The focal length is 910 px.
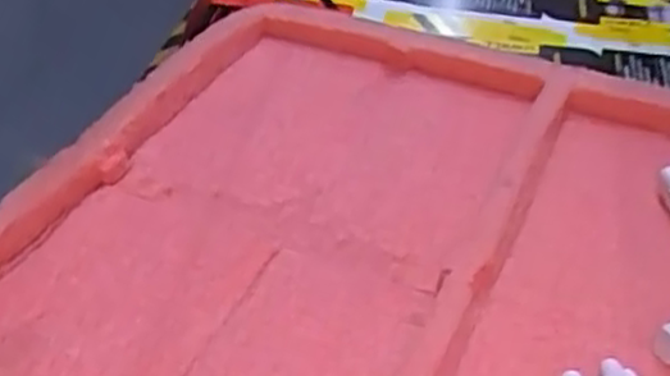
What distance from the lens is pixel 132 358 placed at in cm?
35.8

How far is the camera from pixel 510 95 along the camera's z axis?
0.535 metres

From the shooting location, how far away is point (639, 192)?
18.37 inches

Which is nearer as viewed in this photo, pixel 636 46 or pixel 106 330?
pixel 106 330

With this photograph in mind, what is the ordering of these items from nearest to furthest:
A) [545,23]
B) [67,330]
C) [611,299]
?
[67,330], [611,299], [545,23]

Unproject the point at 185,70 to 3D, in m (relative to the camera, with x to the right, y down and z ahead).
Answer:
(-0.086, -0.067, 0.524)

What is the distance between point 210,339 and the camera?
0.368 metres

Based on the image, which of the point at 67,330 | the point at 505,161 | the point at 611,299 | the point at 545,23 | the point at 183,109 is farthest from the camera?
the point at 545,23

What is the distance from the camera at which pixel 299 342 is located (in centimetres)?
37.3

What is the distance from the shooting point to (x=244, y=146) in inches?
18.61

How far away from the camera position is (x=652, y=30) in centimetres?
65.5

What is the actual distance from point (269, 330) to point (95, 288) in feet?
0.260

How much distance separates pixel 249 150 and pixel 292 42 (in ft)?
0.415

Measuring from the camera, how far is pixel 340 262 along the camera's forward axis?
0.418 m

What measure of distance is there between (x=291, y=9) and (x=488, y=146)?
192mm

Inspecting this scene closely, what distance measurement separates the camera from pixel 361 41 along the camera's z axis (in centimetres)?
56.4

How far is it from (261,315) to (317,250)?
5.2cm

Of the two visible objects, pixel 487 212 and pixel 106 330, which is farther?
pixel 487 212

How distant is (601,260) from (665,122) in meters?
0.128

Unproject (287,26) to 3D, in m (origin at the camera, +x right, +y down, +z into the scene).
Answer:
(-0.030, -0.102, 0.580)

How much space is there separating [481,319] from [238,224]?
12.2cm

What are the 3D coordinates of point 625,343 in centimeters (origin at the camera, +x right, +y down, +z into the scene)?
(12.1, 6.5, 38.0)

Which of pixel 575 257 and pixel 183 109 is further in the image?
pixel 183 109
